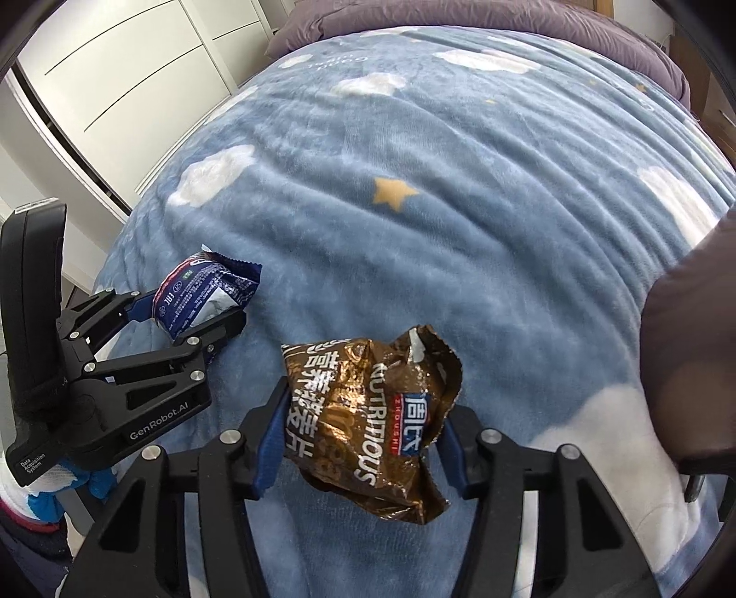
Question: Give an estimate of the distance between the point at (x=532, y=215) and the crumpled brown packet at (x=368, y=423). Give it in centimetres. Round it. Number only.
Answer: 16

Question: From the camera's viewpoint, is the point at (x=232, y=141) closer in than the crumpled brown packet at (x=368, y=423)?
Answer: no

Question: What's the depth of the point at (x=532, y=215) in this frame (centimetres)? Round it. Number only.
Answer: 15

Question: From the camera's point of view, which is nearer: the point at (x=307, y=341) or the point at (x=501, y=325)?
Answer: point at (x=501, y=325)

Question: distance from the point at (x=119, y=269) to the point at (x=232, y=141) (centimetres)? Round it. Number only.
Answer: 25

Question: In this picture, how far from the camera is the point at (x=560, y=360) (centimetres)? Round it. Number only.
Answer: 12

Question: The point at (x=119, y=269) or the point at (x=432, y=432), farther from camera?
Answer: point at (x=119, y=269)

